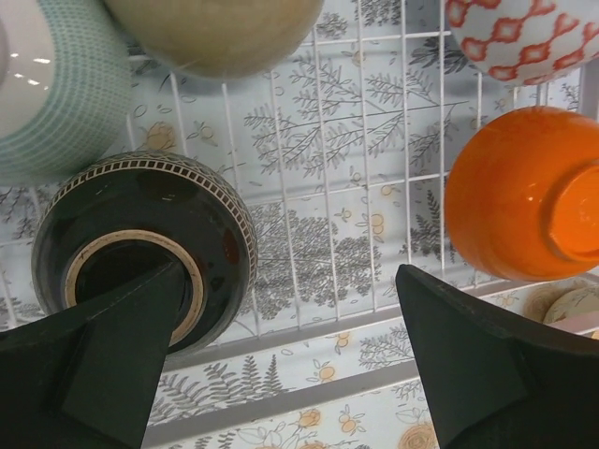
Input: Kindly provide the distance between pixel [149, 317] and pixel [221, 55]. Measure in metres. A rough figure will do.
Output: about 0.12 m
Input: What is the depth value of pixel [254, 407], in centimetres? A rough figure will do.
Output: about 18 cm
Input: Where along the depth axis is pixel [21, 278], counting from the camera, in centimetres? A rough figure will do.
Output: about 23 cm
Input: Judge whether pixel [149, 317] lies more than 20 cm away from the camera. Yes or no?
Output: no
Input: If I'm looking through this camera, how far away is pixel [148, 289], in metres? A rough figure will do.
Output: about 0.12 m
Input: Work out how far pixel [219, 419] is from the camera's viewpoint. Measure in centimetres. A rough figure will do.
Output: about 17 cm
